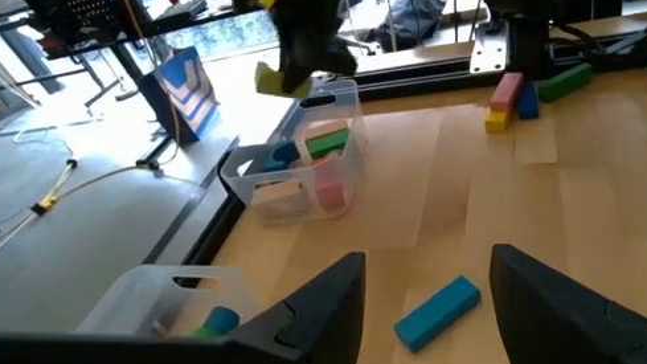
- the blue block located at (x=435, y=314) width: 27 millimeters
